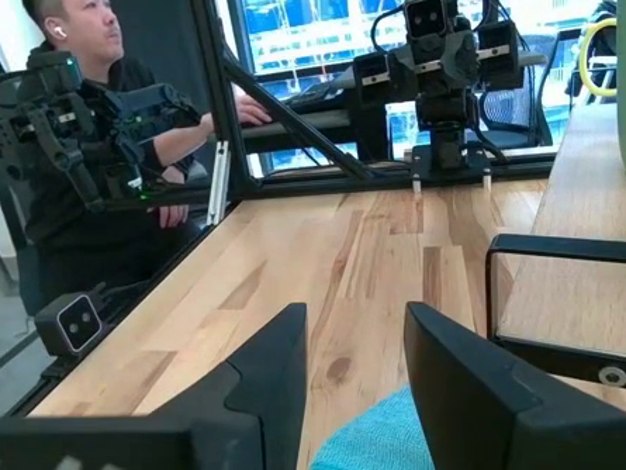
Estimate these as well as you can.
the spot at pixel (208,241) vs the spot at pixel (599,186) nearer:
spot at pixel (599,186)
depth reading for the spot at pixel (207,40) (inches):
28
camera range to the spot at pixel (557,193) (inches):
10
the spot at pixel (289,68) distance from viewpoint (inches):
144
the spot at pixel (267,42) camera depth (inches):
142
